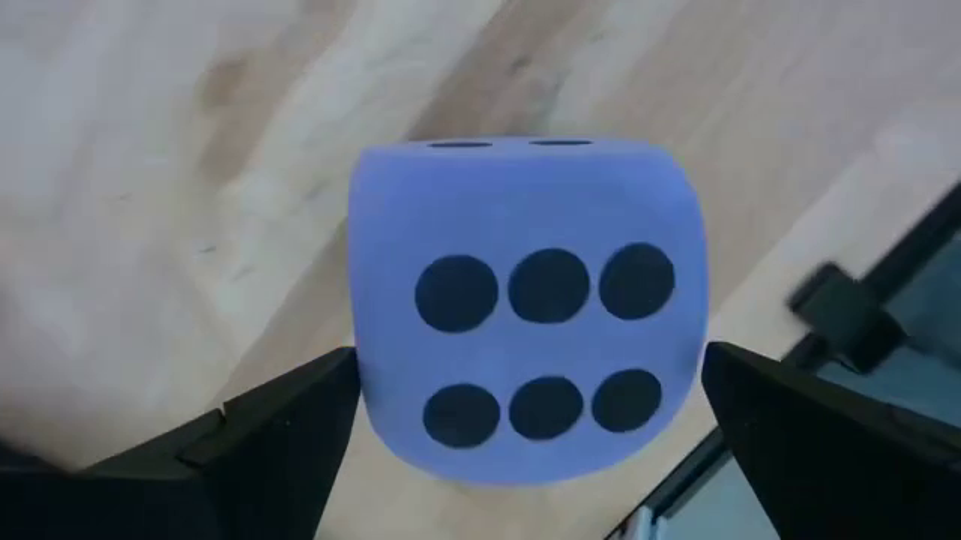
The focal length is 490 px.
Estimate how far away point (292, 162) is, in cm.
15.3
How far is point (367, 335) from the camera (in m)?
0.094
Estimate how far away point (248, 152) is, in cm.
15.0
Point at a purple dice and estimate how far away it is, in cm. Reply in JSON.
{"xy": [529, 249], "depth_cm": 9.1}
